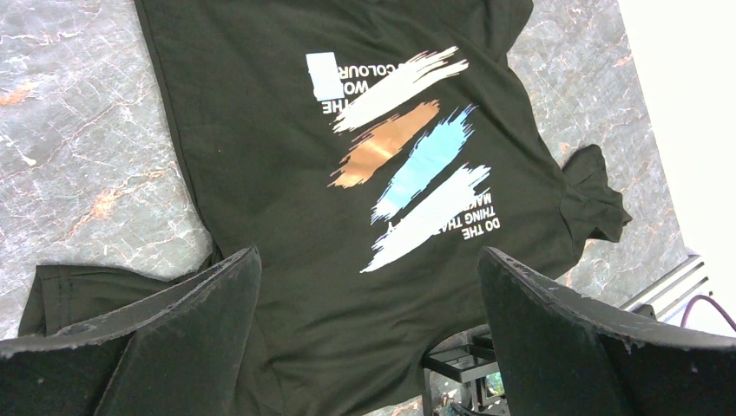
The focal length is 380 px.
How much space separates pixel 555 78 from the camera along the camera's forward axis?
22.51 inches

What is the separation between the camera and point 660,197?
669 mm

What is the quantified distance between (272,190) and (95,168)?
0.462 ft

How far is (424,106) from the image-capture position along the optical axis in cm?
45.1

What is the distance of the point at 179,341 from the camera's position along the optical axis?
0.086 m

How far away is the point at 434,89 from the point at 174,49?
28.3 centimetres

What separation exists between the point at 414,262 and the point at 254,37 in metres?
0.285

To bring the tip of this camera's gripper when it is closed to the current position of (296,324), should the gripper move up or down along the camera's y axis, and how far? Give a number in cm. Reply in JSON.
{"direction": "down", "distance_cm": 9.1}

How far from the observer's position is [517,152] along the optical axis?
511 millimetres

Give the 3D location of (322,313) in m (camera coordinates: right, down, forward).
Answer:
(-0.051, 0.102, 0.368)

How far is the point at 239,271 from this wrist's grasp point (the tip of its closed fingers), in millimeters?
49

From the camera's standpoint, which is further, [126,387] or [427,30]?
[427,30]

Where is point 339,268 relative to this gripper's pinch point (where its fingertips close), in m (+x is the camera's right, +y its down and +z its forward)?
(-0.033, 0.041, 0.232)

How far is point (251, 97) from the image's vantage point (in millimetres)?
359

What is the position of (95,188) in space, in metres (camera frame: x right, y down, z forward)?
(-0.224, -0.017, 0.300)

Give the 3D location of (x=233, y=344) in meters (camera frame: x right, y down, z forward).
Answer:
(-0.045, 0.043, 0.119)

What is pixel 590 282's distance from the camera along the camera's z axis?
560 millimetres

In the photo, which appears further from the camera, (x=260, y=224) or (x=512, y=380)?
(x=260, y=224)

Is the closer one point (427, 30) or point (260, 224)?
point (260, 224)

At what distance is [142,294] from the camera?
30.1cm

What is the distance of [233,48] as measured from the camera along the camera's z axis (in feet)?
1.168

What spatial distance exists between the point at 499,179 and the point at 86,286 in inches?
17.66

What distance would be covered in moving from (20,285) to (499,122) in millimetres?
507

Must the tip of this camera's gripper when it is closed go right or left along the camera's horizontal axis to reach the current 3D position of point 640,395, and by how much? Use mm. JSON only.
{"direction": "right", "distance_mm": 45}

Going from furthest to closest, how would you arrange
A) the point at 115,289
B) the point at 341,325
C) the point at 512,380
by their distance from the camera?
the point at 341,325
the point at 115,289
the point at 512,380

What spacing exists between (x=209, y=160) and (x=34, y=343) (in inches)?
11.63

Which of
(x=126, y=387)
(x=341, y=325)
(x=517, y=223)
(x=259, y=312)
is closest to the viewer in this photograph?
(x=126, y=387)
